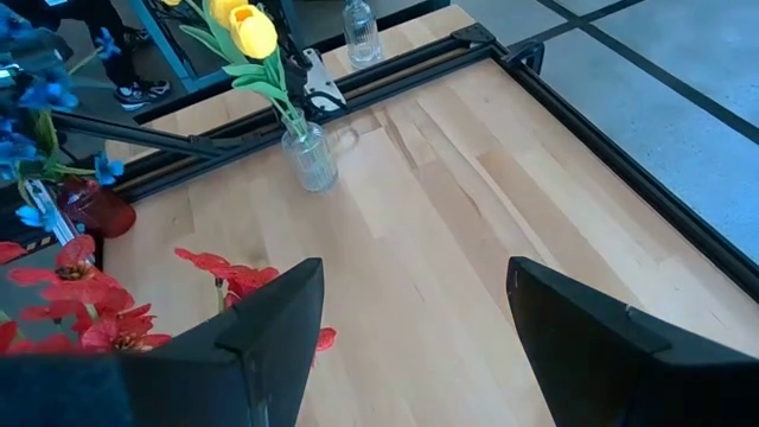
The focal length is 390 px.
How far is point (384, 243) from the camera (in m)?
0.520
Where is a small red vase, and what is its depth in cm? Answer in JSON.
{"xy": [90, 203], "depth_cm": 54.5}
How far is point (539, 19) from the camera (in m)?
2.155
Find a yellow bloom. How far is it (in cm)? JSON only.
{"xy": [254, 31], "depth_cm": 30.1}
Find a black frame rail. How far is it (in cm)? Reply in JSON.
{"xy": [157, 172], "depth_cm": 64.6}
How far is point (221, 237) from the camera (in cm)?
57.0
